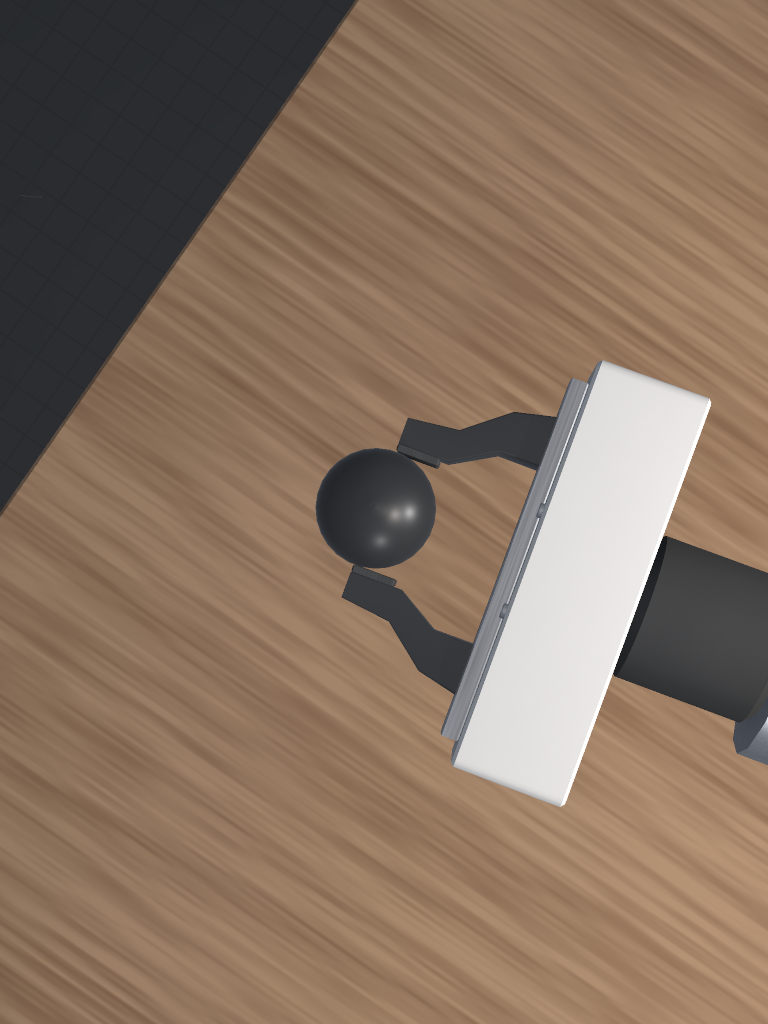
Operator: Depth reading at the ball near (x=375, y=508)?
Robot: In this image, the depth of the ball near (x=375, y=508) is roughly 52.2 cm.
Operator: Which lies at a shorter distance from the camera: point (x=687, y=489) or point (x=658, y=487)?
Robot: Looking at point (x=687, y=489) and point (x=658, y=487), what sits nearer the lens is point (x=658, y=487).
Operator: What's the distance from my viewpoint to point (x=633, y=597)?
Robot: Measured from the camera, point (x=633, y=597) is 51.3 cm away.
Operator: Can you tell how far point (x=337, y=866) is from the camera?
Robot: The depth at point (x=337, y=866) is 82.5 cm.
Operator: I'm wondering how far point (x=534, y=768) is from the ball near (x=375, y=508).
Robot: The estimated distance from point (x=534, y=768) to the ball near (x=375, y=508) is 9.6 cm.
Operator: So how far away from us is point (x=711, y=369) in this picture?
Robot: The range from the camera to point (x=711, y=369) is 83.7 cm.
